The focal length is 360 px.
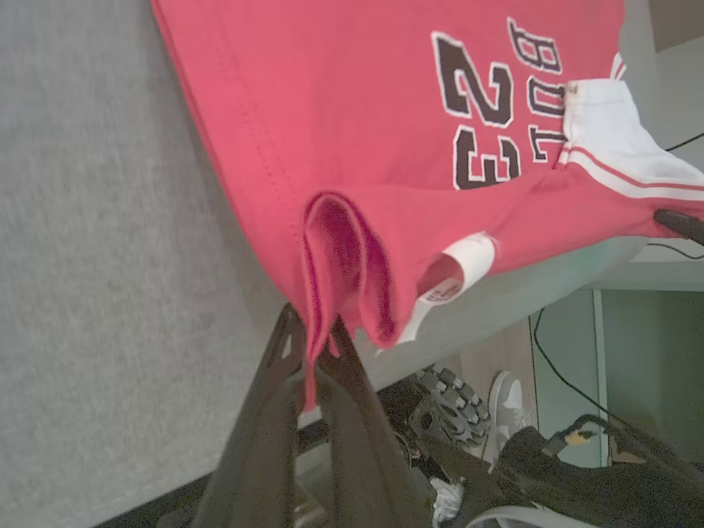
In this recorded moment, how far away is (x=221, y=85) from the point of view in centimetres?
12.1

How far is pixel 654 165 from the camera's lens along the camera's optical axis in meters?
0.317

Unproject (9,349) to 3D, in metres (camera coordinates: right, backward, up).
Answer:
(-0.108, -0.098, -0.027)

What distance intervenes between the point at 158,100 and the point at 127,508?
0.157 meters

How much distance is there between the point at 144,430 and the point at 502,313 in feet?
0.847

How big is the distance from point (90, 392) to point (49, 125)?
0.091 metres

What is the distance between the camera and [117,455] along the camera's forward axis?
12.4 centimetres

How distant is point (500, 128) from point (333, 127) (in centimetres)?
13.8

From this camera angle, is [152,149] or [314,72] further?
[314,72]

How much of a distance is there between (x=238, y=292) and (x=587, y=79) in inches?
13.72

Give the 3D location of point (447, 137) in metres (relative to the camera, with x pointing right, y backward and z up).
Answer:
(0.052, -0.206, 0.069)

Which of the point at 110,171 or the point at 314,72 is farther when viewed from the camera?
the point at 314,72

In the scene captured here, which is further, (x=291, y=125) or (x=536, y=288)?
(x=536, y=288)

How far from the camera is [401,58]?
0.185 m

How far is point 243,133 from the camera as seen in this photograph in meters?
0.121

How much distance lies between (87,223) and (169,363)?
2.35 inches

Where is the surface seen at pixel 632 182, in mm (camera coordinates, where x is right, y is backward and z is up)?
(222, -307, 65)

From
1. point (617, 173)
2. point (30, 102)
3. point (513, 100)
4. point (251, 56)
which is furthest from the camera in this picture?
point (617, 173)

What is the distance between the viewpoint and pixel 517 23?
260 mm

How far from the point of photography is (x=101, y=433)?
119 mm

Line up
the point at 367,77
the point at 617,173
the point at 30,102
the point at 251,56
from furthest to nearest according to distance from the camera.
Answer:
1. the point at 617,173
2. the point at 367,77
3. the point at 251,56
4. the point at 30,102

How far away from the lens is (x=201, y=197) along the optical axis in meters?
0.131

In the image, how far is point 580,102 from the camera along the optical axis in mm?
301
